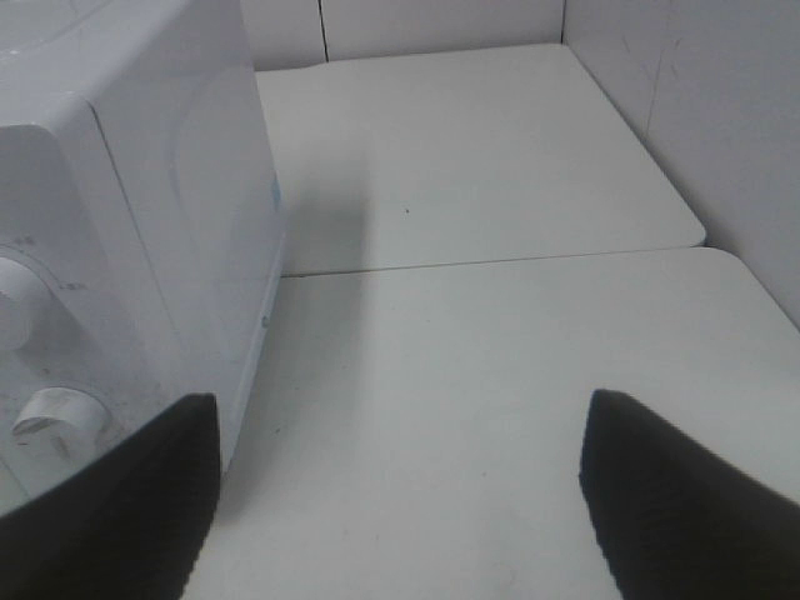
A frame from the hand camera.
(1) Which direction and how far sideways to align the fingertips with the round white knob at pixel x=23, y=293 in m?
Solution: 0.143 m to the left
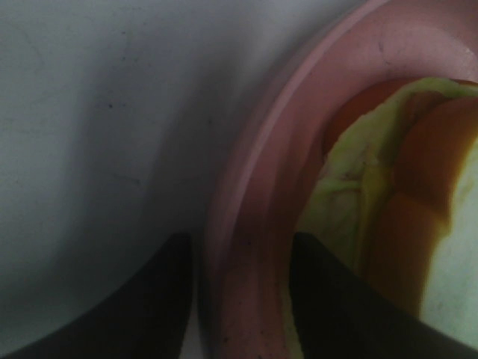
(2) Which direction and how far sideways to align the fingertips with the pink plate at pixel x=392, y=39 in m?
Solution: 0.054 m to the right
